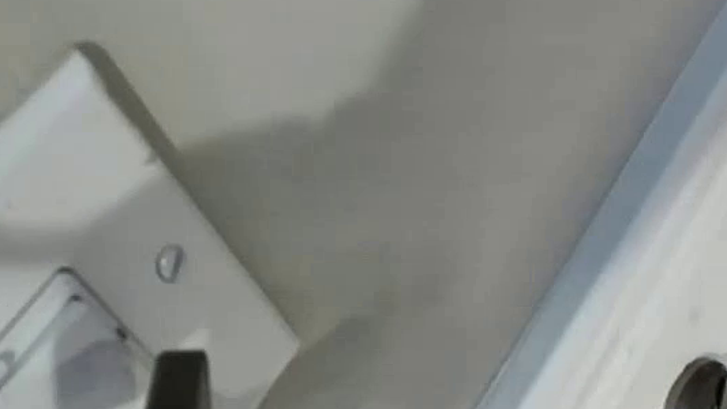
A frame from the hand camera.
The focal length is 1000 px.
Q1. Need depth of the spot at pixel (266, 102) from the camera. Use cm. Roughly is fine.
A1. 20 cm

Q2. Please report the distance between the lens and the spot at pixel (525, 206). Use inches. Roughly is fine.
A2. 11 in

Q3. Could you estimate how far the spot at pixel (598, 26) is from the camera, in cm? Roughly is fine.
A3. 29 cm

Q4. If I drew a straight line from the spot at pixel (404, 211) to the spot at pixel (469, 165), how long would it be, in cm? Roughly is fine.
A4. 3 cm

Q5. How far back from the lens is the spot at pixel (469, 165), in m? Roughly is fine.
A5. 0.26 m

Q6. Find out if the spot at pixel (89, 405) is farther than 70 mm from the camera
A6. yes

